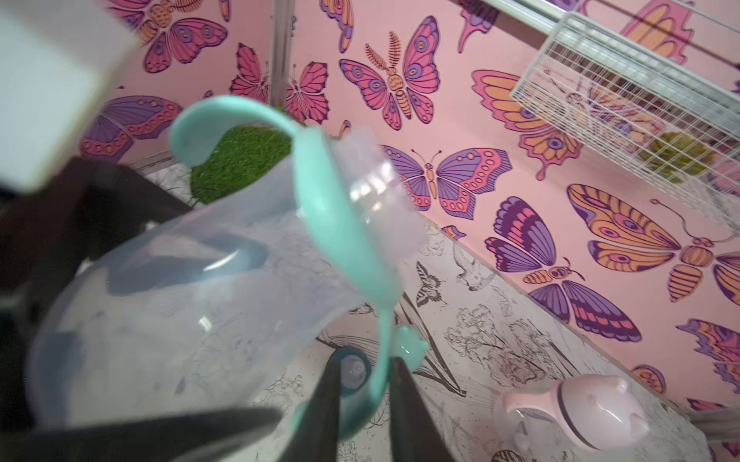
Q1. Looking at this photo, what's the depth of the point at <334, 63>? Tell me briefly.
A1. Maybe 0.609 m.

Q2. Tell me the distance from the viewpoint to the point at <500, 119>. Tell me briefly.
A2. Close to 0.486 m.

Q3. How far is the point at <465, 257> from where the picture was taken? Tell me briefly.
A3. About 0.600 m.

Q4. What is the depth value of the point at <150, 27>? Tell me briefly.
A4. About 0.432 m.

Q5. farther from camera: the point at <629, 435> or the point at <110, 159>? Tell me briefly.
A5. The point at <110, 159>, I'd say.

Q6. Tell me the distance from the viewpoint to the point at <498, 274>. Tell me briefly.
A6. 0.622 m.

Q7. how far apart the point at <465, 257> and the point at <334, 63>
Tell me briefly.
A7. About 0.520 m, straight-line.

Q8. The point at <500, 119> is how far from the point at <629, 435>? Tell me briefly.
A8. Roughly 0.445 m.

